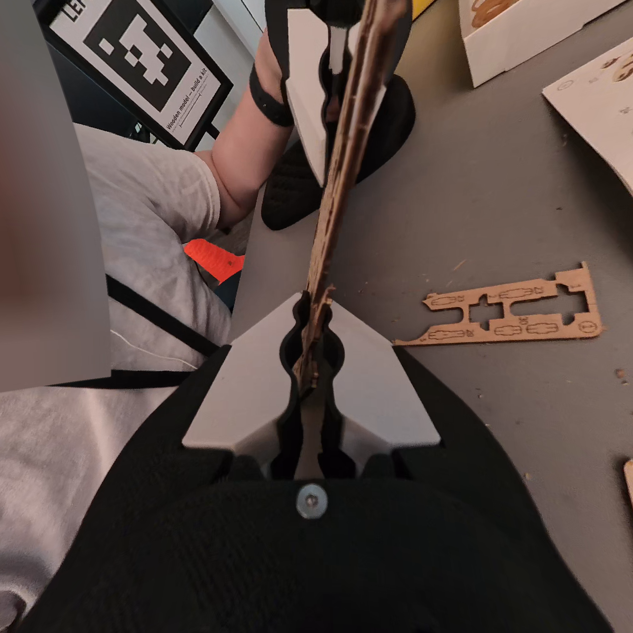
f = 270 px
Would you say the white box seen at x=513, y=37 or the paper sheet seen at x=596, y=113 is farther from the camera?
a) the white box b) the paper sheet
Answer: a
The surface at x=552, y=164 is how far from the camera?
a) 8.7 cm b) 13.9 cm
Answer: b
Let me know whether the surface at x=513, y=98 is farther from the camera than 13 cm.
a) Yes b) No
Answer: a
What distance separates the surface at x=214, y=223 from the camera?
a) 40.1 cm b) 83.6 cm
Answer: a
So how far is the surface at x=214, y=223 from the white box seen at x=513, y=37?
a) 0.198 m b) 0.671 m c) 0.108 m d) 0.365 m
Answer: d
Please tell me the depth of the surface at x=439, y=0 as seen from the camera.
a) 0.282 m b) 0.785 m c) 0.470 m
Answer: a
